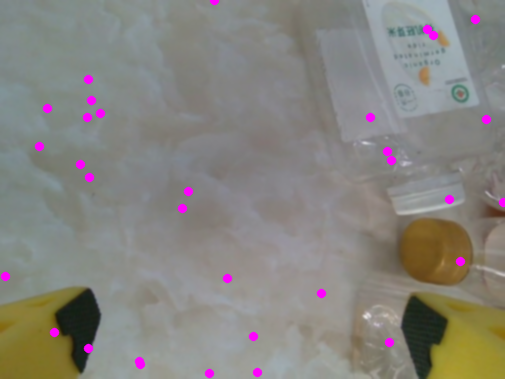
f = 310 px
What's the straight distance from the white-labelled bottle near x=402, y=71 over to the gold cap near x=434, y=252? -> 0.104 m
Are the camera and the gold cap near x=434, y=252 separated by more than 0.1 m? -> yes
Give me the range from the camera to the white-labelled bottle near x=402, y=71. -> 0.173 m
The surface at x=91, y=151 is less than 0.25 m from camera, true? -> yes
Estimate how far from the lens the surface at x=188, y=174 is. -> 0.186 m
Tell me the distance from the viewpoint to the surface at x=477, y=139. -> 0.175 m
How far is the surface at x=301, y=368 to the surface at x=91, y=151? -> 0.176 m
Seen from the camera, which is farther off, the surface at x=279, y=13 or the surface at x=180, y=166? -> the surface at x=279, y=13
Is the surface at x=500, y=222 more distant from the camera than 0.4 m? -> no
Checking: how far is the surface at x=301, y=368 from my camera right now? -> 0.184 m
